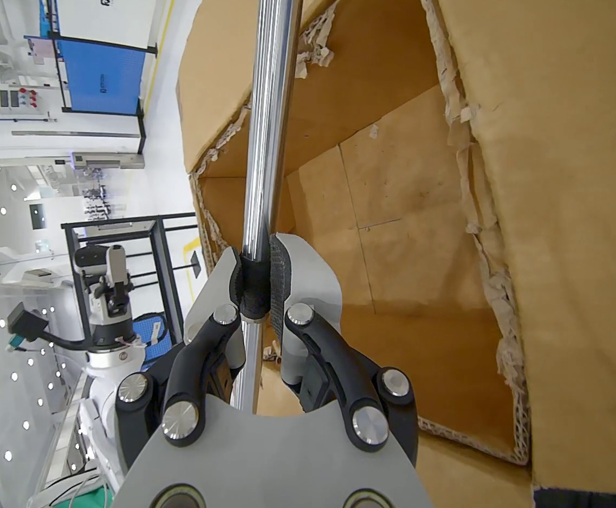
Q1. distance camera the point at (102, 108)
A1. 344 centimeters.

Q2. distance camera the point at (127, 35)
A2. 256 centimeters.

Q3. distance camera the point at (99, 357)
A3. 33 centimeters.

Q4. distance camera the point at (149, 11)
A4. 238 centimeters.

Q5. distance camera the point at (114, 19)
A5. 233 centimeters.

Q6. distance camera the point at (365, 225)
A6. 33 centimeters.

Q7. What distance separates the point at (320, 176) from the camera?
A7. 36 centimeters.

